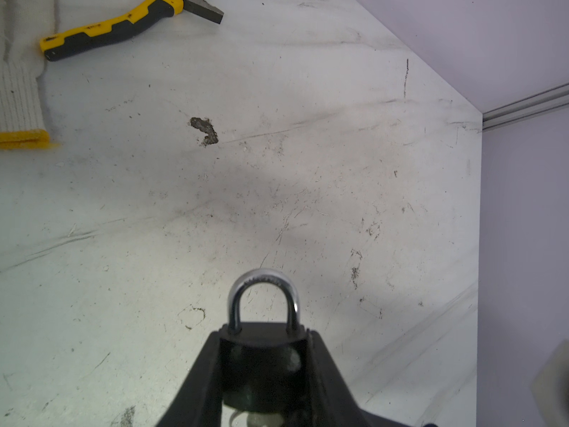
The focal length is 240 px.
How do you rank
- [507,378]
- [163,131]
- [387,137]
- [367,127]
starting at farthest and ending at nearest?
[507,378]
[387,137]
[367,127]
[163,131]

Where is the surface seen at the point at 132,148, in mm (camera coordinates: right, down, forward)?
(-134, -54, 200)

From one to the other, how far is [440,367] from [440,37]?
1.727 feet

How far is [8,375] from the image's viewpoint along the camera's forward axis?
0.152 m

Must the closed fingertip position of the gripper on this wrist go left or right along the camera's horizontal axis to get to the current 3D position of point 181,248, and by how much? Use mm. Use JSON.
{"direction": "left", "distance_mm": 88}

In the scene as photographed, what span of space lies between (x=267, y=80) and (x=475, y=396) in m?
0.626

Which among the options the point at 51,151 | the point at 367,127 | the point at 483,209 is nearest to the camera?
the point at 51,151

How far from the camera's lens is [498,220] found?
0.551 meters

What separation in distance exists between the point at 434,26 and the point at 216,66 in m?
0.397

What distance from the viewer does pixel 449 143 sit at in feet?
1.613

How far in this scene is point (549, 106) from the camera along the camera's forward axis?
1.722 ft

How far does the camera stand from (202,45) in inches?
9.41

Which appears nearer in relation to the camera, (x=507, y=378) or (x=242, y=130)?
(x=242, y=130)

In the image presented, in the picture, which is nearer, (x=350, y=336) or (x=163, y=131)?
(x=163, y=131)

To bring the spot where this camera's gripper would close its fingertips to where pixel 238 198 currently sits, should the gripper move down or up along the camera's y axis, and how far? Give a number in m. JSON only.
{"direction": "up", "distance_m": 0.065}

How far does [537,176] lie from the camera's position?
1.729 ft

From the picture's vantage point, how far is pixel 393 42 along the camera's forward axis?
0.415m

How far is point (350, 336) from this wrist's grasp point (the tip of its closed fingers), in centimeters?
26.5

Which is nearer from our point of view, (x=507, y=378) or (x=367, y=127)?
(x=367, y=127)

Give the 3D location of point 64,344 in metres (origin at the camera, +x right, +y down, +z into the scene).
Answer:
(-0.166, 0.092, 0.169)

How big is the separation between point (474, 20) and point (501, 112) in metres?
0.257

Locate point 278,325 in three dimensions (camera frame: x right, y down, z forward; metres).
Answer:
(-0.003, 0.040, 0.094)

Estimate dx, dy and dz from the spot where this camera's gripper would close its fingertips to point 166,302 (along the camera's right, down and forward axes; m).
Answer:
(-0.098, 0.025, 0.114)

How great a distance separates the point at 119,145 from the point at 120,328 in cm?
14.4

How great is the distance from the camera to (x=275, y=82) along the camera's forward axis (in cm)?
28.5

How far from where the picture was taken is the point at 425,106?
0.454 m

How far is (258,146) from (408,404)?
412mm
